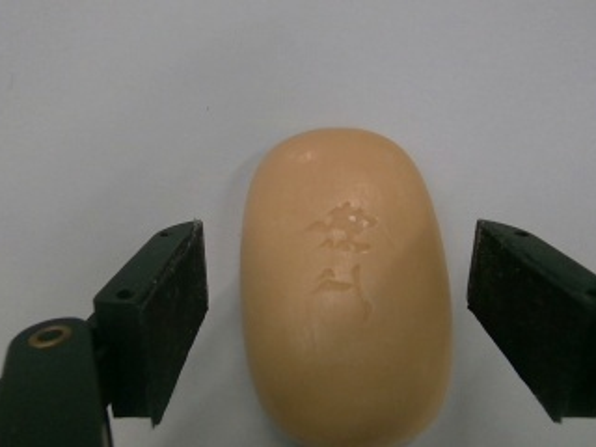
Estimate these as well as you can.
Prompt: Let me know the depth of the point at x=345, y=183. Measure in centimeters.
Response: About 11.7 cm.

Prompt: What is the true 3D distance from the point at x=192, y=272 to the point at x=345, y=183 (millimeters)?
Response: Around 52 mm, point to point.

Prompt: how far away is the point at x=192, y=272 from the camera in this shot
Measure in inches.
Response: 3.4 in, roughly.

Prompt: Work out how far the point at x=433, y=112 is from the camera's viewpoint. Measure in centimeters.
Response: It's about 15.1 cm away.

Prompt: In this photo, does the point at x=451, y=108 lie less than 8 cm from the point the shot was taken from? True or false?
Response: false

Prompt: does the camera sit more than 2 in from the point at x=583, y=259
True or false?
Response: true

